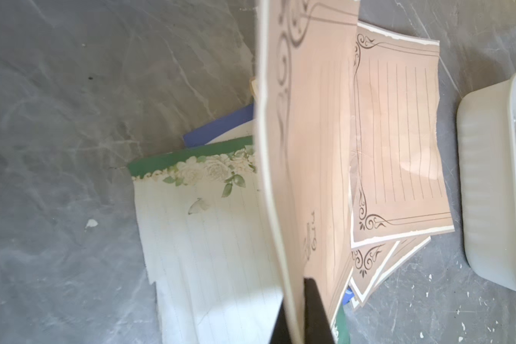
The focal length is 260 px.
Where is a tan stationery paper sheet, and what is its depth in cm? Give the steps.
Position in the image: (400, 195)
Edges: (402, 238), (403, 35)
Size in pixels = sqrt((403 - 402)^2 + (238 - 35)^2) = 203 px
True size ≈ 18.3 cm
Distance from the camera = focal length * true size / size in pixels = 260 * 18.3 / 203 = 23.4 cm
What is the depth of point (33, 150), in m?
0.12
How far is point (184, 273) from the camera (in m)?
0.14
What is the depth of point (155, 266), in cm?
14.5
